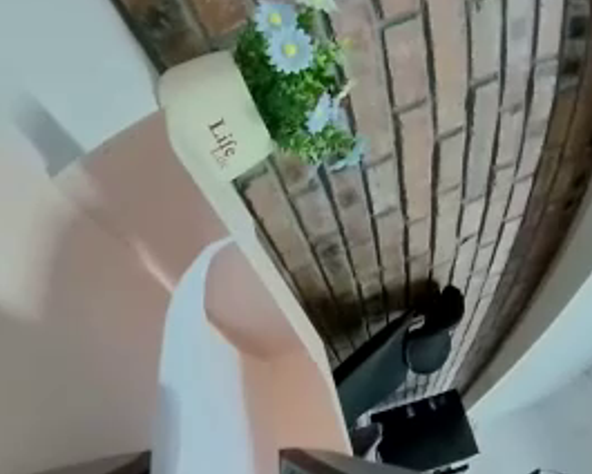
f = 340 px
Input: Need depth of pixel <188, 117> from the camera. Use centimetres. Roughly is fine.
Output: 28 centimetres.
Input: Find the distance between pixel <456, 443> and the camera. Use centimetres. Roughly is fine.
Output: 137 centimetres.
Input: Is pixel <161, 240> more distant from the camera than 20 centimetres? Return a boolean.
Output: False
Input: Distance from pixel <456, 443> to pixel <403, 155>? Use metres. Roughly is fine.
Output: 1.49 metres.
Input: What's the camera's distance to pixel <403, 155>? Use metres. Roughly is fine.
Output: 0.51 metres.
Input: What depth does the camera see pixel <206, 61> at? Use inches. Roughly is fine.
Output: 11 inches.
